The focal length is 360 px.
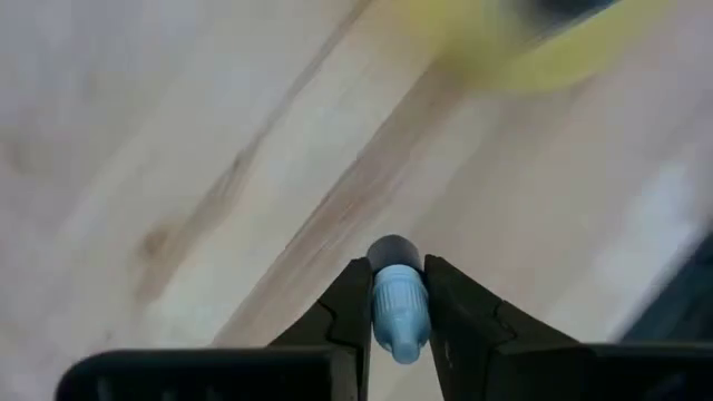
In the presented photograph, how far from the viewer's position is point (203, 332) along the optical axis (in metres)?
0.181

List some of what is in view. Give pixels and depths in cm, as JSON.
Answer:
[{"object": "yellow tray", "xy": [524, 50], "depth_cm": 18.9}]

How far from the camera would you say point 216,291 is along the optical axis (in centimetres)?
18.0

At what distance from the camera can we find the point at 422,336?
3.21 inches

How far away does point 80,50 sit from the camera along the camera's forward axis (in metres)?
0.164

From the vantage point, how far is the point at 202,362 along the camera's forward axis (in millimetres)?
35

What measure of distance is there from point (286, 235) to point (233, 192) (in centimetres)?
3.4

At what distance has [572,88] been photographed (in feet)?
0.638

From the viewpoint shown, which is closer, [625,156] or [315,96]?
[315,96]

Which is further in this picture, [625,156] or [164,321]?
[625,156]

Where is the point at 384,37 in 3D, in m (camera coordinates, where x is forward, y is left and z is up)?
(0.180, -0.013, 0.084)

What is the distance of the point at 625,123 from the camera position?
0.658 ft

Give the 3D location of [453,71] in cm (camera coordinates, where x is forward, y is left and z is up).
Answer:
(18.5, -4.9, 6.8)

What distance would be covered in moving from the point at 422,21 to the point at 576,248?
0.152 m

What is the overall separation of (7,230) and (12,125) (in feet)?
0.159

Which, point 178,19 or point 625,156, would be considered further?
point 625,156

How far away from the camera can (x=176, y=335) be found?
0.589ft

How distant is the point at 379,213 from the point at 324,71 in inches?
2.98
